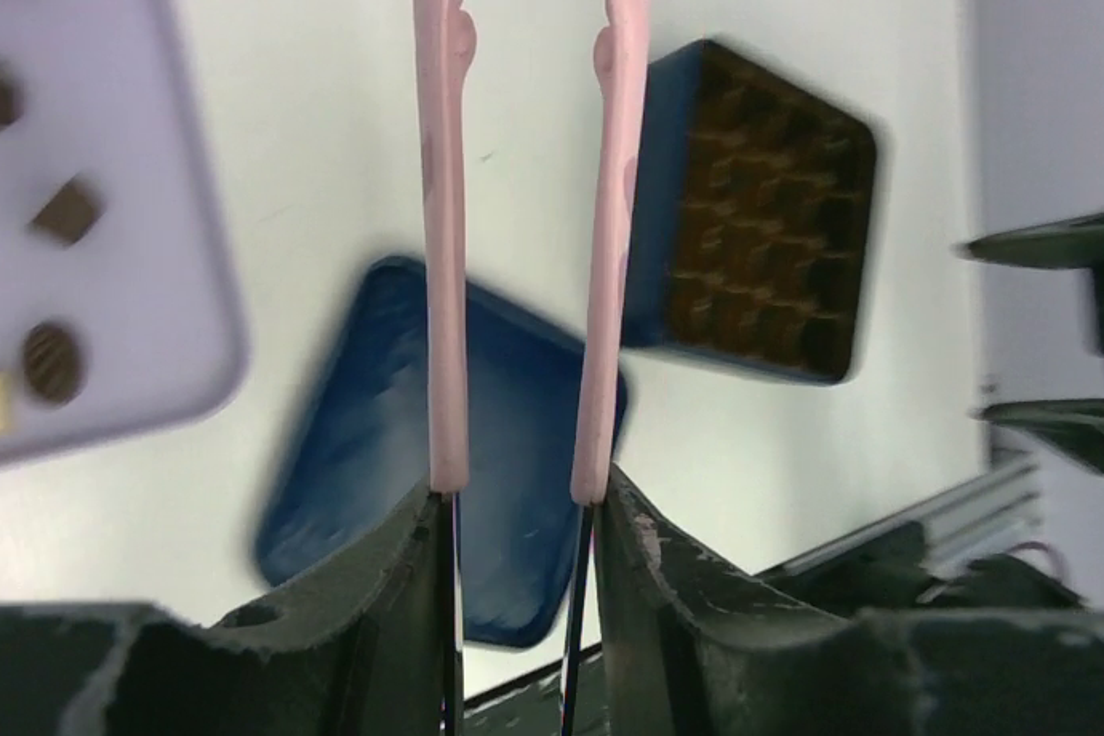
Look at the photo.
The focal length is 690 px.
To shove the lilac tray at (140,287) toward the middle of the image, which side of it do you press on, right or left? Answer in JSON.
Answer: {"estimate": "left"}
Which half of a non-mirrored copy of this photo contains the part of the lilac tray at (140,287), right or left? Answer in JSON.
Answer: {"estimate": "left"}
